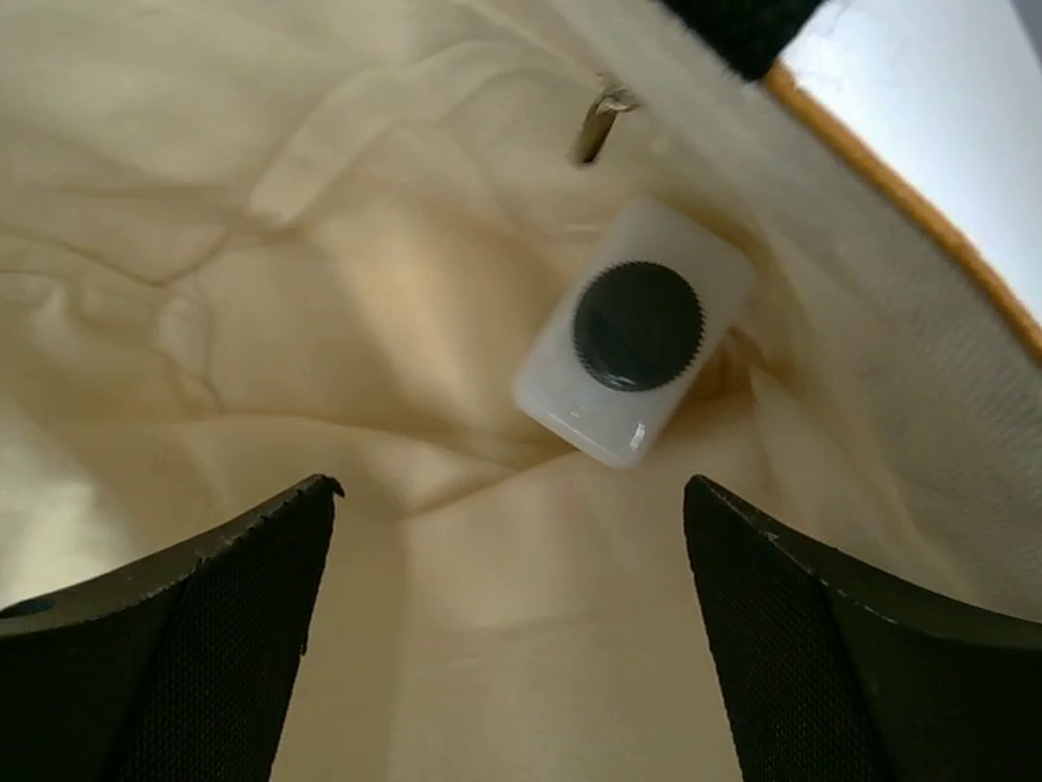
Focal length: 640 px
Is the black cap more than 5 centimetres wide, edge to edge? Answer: no
